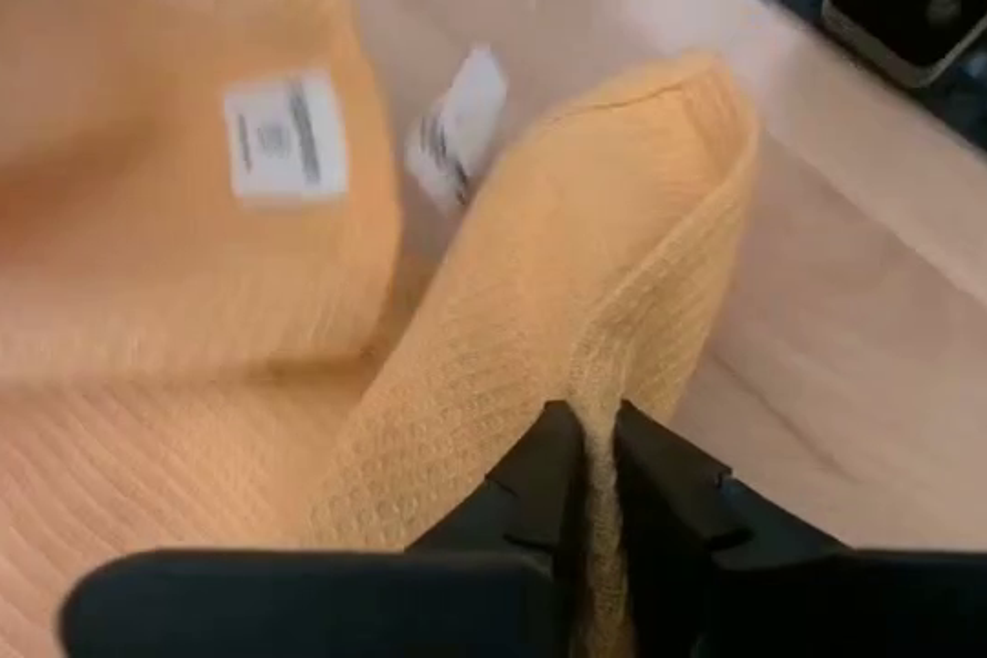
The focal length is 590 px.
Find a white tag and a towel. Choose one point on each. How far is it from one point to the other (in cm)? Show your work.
White tag: at (448, 143), depth ≈ 18.0 cm
Towel: at (233, 390), depth ≈ 13.2 cm
Offset across the image ≈ 8.2 cm
Depth offset = 18.0 - 13.2 = 4.8 cm
Total distance = √(offset across the image² + depth offset²) = √(8.2² + 4.8²) = 9.5 cm
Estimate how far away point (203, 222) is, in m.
0.133
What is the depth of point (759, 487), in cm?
15.4
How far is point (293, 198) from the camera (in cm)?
13.2
